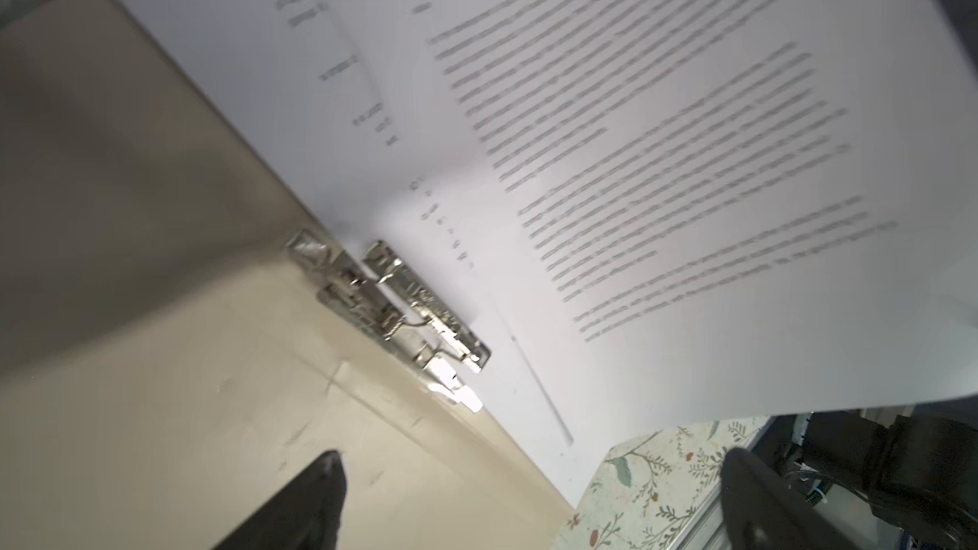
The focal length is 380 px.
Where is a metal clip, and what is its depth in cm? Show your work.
Pixel: (351, 293)
Endpoints: (300, 230), (460, 360)
Size in the image = sqrt((460 - 300)^2 + (360 - 230)^2) = 206 px
True size: about 8.8 cm
Depth = focal length * true size / size in the image = 380 * 8.8 / 206 = 16.2 cm
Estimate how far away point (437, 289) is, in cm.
18.0
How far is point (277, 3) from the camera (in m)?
0.141
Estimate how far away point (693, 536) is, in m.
0.324
